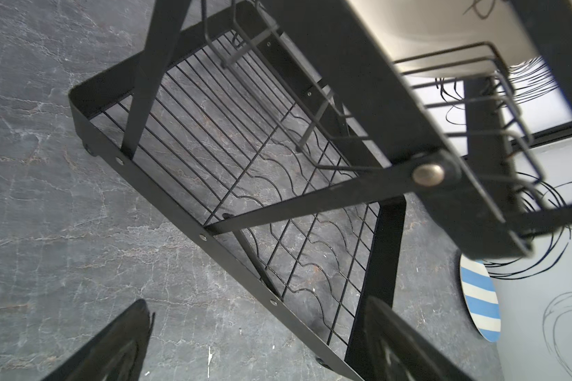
remaining fingertip advance to the dish rack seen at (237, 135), in millimetres? A rough figure will do. Reply in plain English. -> The forward offset of the dish rack from the gripper's fingertips along the tool axis is 267 millimeters.
Relative to the TCP, is the dish rack off to the right? -> Nope
